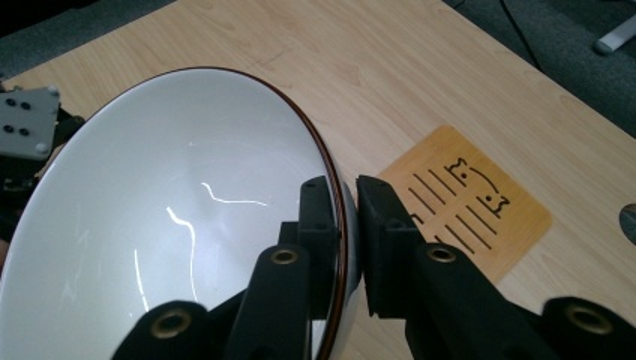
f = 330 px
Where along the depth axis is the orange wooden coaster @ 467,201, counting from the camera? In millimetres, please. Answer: 309 mm.
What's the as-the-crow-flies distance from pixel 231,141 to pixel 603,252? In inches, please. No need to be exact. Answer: 14 in.
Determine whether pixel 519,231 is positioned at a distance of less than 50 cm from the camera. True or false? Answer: True.
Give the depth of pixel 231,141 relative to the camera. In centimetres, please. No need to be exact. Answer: 16 cm.
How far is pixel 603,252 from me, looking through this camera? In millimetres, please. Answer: 297 mm.
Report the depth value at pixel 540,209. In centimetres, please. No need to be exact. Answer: 31 cm.
